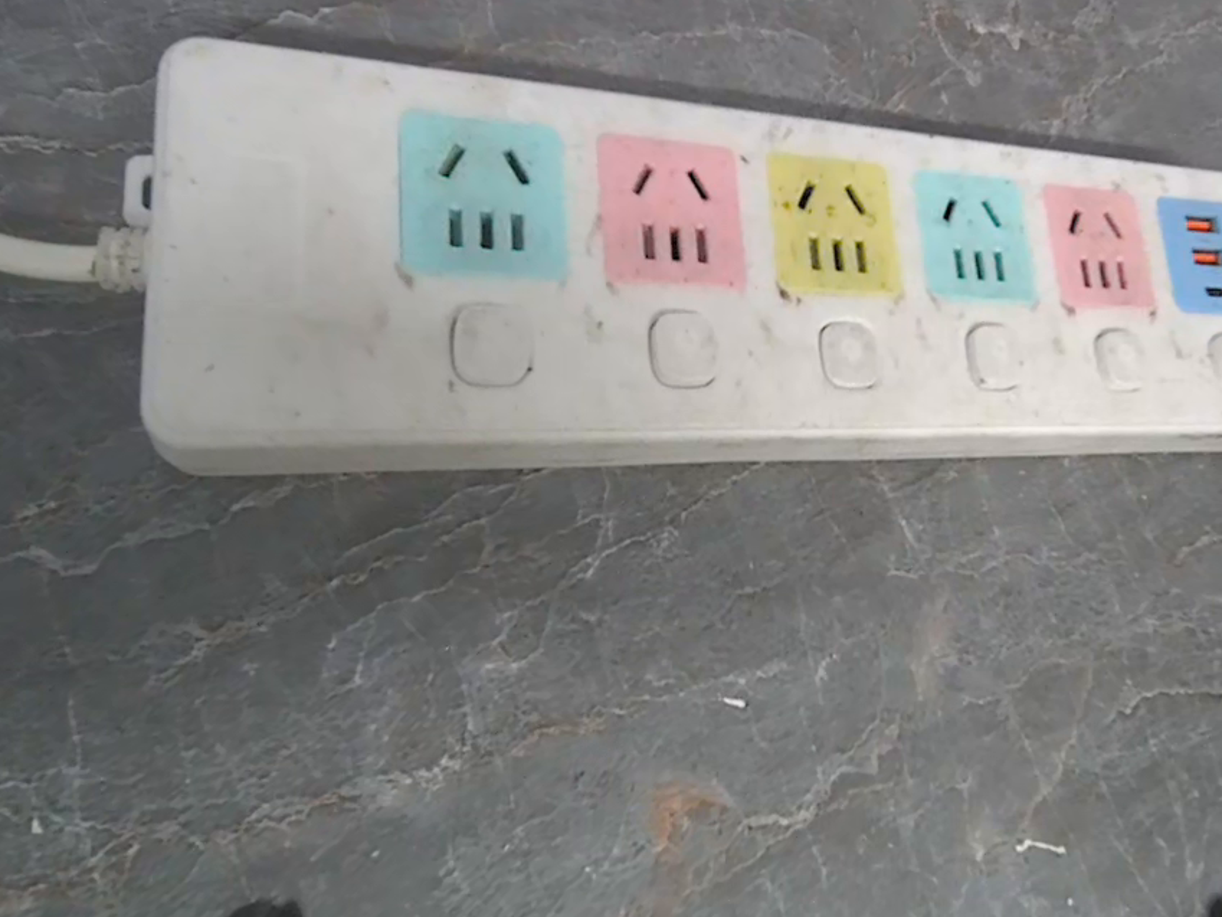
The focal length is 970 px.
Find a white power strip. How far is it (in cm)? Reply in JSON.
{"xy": [461, 268], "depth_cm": 20.0}
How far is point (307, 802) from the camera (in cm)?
19.2
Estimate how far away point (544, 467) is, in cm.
21.4
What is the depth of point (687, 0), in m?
0.275
